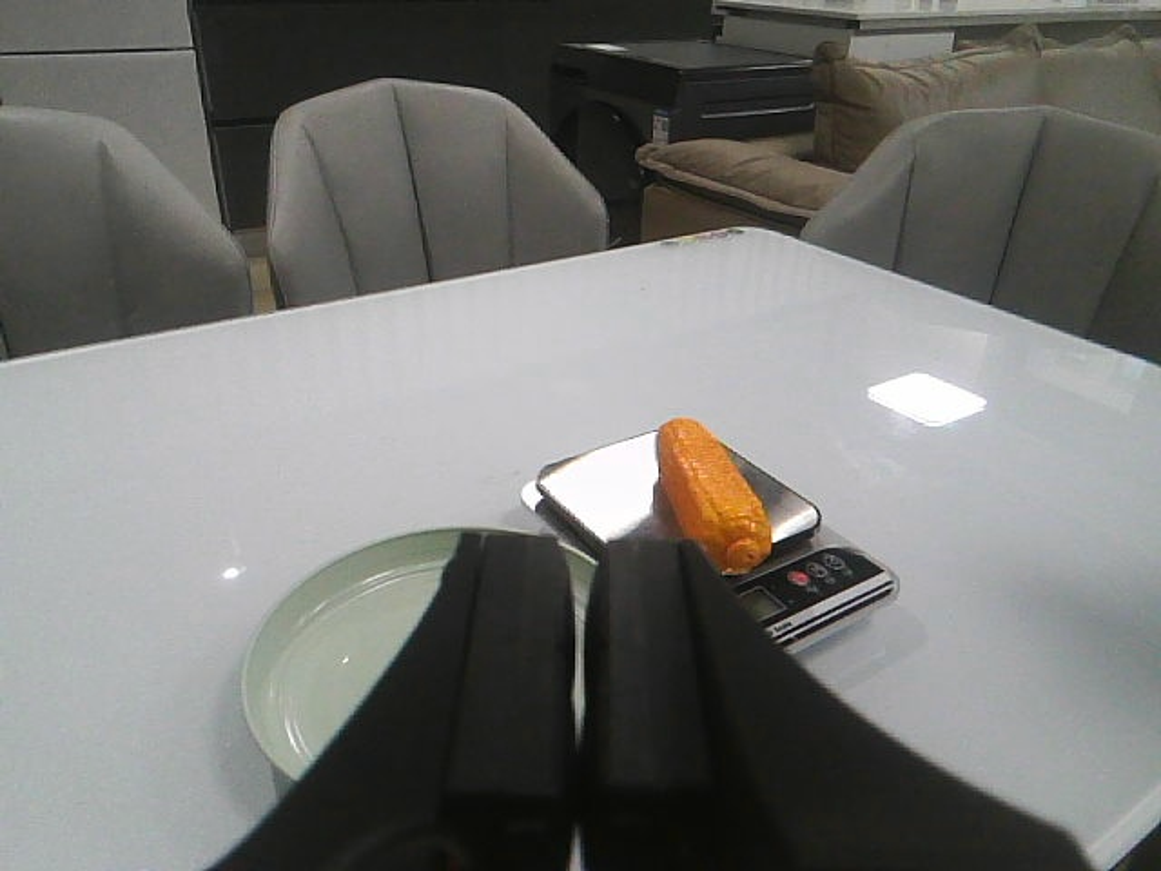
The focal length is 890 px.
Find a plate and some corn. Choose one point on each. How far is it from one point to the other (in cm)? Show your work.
Plate: pixel (323, 645), depth ≈ 46.6 cm
Corn: pixel (715, 503), depth ≈ 47.6 cm
Difference across the image ≈ 21.8 cm
Depth difference = 47.6 - 46.6 = 1.0 cm
Distance = √(difference across the image² + depth difference²) = √(21.8² + 1.0²) = 21.8 cm
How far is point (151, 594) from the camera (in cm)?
51.8
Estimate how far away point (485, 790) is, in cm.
7.2
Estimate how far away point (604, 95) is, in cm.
229.7
